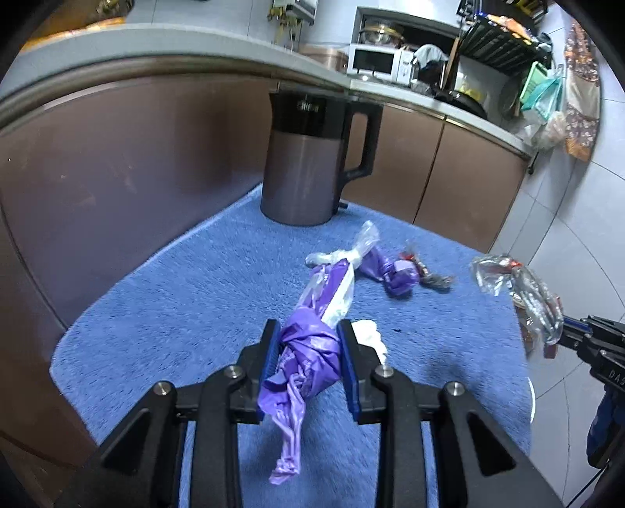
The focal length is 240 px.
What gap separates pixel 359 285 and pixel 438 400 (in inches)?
10.50

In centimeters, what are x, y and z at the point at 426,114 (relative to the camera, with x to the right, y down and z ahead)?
(50.4, -63.6, 79.3)

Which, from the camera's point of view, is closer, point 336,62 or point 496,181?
point 496,181

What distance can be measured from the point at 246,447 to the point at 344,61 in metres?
1.598

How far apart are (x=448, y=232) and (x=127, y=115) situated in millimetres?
1258

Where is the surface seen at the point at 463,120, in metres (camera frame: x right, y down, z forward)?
(0.656, -0.603, 0.723)

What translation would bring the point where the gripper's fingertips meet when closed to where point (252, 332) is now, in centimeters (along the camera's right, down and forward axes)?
(-6.2, 4.2, 12.1)

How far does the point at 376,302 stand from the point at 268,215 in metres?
0.254

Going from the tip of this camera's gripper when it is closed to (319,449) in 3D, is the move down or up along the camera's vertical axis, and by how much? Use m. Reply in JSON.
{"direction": "down", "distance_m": 0.126}

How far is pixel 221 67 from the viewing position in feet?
0.925

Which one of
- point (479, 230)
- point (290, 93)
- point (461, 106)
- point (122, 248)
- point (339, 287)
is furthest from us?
point (479, 230)

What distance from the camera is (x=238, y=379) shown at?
7.2 centimetres

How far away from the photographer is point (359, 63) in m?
1.130

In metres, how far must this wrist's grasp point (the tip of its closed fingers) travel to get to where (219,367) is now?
0.138

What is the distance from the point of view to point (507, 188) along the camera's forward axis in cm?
78.8

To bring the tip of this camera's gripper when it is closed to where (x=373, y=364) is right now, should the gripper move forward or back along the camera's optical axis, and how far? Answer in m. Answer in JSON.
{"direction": "back", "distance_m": 0.046}

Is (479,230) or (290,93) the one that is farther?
(479,230)

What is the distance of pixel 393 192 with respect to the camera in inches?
41.83

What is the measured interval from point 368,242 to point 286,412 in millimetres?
264

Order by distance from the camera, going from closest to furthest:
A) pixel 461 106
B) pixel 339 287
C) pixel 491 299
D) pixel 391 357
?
pixel 339 287, pixel 391 357, pixel 491 299, pixel 461 106

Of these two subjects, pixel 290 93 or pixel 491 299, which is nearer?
pixel 290 93

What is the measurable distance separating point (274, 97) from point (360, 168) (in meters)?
0.208

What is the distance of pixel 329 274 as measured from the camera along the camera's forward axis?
5.70 inches

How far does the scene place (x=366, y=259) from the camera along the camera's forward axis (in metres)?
0.333

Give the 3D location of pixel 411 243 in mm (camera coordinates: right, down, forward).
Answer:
(201, -38, 440)

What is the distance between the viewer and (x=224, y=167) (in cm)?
41.7

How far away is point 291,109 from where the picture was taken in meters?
0.318
